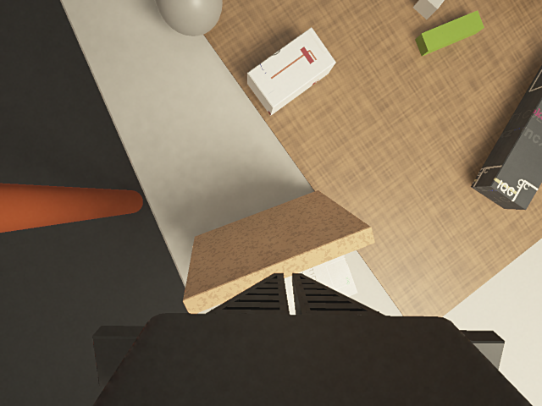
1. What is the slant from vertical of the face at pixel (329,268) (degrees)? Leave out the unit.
90
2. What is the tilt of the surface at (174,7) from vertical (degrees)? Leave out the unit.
41
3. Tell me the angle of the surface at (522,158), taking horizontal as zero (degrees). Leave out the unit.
0
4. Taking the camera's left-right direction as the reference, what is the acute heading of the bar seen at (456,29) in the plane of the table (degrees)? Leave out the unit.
24
